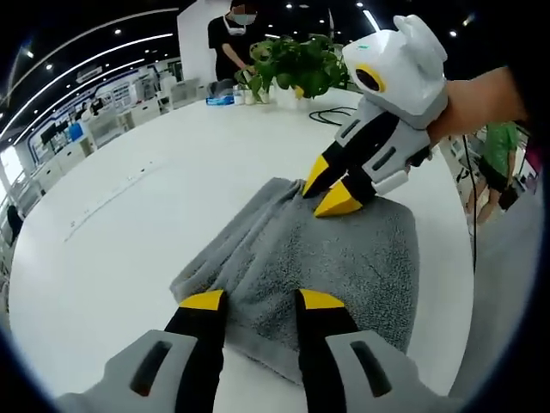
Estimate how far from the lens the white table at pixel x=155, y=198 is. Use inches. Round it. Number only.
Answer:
9
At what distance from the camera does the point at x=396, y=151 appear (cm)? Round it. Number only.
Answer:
12
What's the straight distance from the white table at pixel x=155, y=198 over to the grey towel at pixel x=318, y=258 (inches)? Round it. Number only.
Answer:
9
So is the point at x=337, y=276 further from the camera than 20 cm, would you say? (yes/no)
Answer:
No.
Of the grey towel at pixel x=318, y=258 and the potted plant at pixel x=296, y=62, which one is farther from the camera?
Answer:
potted plant
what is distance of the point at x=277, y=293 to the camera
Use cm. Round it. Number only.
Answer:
11
